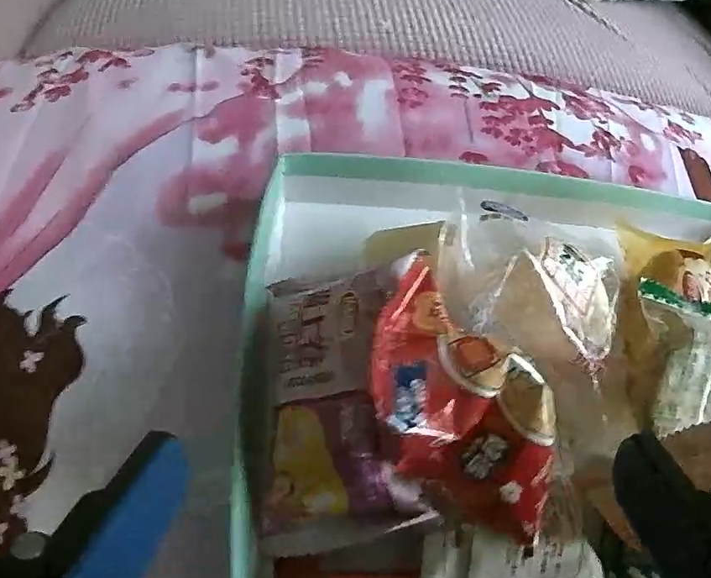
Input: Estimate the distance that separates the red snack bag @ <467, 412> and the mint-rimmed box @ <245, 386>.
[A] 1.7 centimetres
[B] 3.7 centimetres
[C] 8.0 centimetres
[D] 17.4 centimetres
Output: C
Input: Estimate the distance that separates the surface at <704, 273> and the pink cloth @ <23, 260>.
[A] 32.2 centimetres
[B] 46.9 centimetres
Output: A
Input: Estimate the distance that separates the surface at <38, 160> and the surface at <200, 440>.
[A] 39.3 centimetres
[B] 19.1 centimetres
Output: B
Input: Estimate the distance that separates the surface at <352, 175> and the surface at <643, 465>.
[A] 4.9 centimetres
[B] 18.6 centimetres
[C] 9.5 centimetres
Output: B
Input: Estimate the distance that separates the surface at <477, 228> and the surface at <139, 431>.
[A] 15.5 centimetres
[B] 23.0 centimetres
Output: A
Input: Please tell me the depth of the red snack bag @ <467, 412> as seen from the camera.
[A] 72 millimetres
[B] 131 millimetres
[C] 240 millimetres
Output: B
